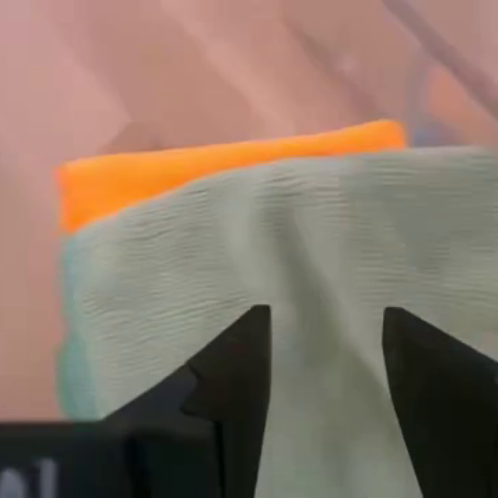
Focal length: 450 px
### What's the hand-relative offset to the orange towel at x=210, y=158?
left 45 mm, up 25 mm, forward 88 mm

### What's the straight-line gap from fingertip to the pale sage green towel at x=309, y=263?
45 mm

